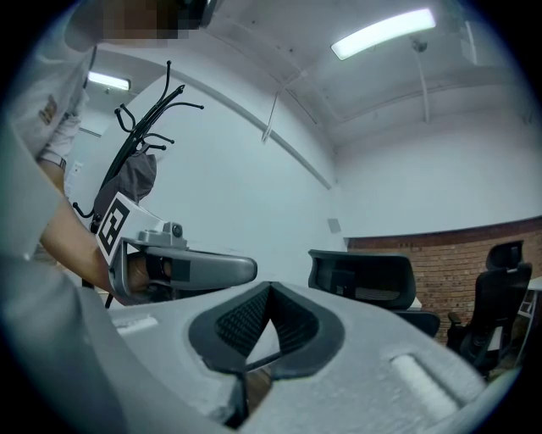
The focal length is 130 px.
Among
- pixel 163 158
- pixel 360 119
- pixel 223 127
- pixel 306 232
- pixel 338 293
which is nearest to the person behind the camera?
pixel 338 293

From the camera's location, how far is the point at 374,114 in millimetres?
1436

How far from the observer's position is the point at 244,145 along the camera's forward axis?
1026mm

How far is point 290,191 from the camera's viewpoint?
1342mm

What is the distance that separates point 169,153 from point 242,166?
1.792 ft

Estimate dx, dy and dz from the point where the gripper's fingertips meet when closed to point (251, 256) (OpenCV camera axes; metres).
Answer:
(-0.149, 0.253, 0.847)

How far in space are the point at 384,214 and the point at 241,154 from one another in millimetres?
1934

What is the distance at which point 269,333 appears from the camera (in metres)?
0.930

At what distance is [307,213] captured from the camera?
4.941 ft

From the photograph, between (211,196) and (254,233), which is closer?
(211,196)

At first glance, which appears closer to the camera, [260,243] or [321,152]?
[260,243]

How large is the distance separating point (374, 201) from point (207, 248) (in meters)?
2.146

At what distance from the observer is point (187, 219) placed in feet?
2.299

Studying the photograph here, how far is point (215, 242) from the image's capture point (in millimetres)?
795

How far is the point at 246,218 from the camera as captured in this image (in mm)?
970

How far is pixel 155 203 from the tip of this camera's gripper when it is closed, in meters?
0.830

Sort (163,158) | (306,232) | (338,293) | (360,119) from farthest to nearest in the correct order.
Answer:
(360,119), (306,232), (163,158), (338,293)

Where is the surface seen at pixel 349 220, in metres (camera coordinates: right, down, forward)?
(1.195, 0.065, 1.810)

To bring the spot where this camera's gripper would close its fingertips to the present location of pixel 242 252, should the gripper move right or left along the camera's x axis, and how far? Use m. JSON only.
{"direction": "left", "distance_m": 0.210}

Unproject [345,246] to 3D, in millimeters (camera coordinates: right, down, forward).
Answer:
(1132, 460, 1807)

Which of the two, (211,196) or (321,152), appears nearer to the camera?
(211,196)

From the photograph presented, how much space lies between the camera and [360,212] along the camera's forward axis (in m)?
1.716

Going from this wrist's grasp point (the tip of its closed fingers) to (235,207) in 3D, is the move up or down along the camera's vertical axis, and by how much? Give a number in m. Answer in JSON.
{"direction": "up", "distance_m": 0.122}

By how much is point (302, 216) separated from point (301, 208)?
99 mm

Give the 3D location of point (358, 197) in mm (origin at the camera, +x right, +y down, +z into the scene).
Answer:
(1363, -295, 1787)

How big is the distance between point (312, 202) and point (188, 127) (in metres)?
1.503

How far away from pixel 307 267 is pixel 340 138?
2.439 meters
